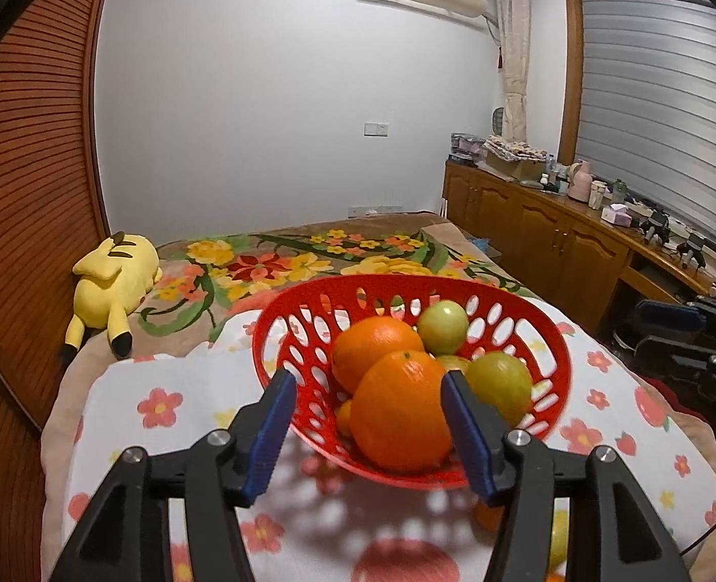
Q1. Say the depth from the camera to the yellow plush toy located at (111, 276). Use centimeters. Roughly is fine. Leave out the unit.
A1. 66

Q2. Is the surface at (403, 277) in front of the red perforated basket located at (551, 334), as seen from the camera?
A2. No.

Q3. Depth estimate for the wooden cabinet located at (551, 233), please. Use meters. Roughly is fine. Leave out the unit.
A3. 1.39

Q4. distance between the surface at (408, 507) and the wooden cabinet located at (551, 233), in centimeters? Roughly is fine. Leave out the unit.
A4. 161

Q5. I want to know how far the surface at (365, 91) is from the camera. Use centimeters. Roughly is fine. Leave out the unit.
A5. 176

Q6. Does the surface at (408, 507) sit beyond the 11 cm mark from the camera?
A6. Yes.

